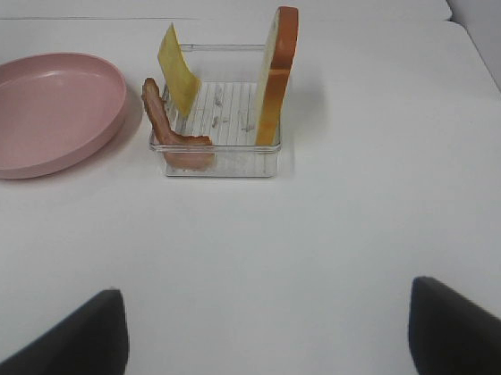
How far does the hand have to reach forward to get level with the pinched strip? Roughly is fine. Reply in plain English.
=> 0.35 m ahead.
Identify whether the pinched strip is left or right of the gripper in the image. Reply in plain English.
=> I'm going with left.
